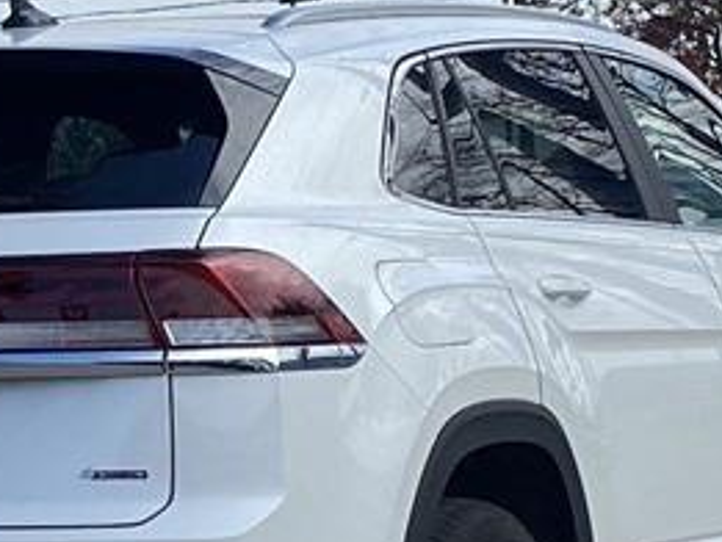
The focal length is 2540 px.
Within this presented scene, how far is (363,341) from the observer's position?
468 centimetres

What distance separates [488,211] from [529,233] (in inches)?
5.7

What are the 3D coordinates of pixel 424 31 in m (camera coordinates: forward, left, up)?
(5.68, -0.14, 0.53)

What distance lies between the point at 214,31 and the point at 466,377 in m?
0.89

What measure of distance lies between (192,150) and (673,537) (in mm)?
1767

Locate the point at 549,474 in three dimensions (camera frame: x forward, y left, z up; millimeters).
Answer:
(5425, -398, -431)

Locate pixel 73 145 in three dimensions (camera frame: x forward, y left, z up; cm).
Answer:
(486, 55, 24)

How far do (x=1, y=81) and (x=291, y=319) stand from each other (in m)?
0.89

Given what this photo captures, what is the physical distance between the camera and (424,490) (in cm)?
482

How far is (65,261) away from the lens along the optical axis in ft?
14.8

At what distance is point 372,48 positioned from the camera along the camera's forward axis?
17.6 ft

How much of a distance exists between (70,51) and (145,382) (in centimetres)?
84

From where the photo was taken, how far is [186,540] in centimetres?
439

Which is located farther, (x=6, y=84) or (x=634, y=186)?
(x=634, y=186)

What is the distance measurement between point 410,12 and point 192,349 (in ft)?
5.34

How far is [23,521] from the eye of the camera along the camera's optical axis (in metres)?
4.48

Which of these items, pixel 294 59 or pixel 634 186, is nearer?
pixel 294 59

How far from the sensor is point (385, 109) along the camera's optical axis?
5254mm

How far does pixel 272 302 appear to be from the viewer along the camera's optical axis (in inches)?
178

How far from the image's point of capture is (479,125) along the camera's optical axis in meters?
5.66
